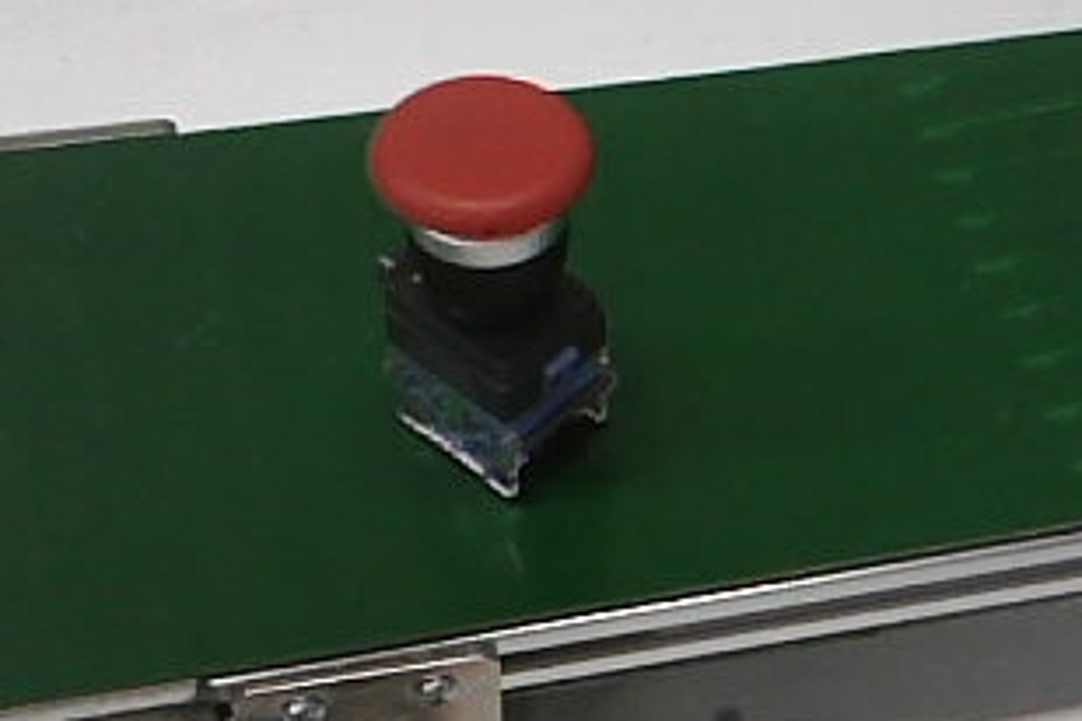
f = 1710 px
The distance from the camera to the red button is 11 inches.
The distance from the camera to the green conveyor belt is 15 inches.
